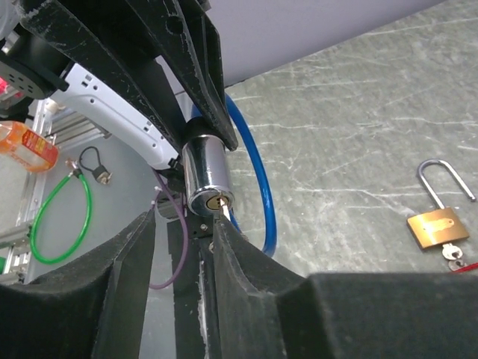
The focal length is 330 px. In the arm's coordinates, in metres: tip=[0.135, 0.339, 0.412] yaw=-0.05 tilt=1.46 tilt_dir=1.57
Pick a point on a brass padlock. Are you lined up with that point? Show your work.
Brass padlock: pixel (437, 227)
Going straight down, the gripper lands at: (311, 333)
Offset right in the image ~ 0.190 m
Offset up in the image ~ 0.118 m
Image right, in the arm's axes = (cos(yaw), sin(yaw)) = (cos(-0.05), sin(-0.05)) = (0.999, -0.050)
Image up, in the arm's axes = (-sin(yaw), cos(yaw)) = (0.050, 0.999)
Move = offset right * image right + offset up * image up = 0.190 * (0.999, -0.050) + 0.118 * (0.050, 0.999) = (0.196, 0.108) m
New position = tip + move = (0.135, 0.339) + (0.196, 0.108) = (0.331, 0.447) m
Distance to move = sqrt(0.196**2 + 0.108**2) = 0.224 m
Lined up (within 0.02 m)? 0.224 >= 0.02, so no
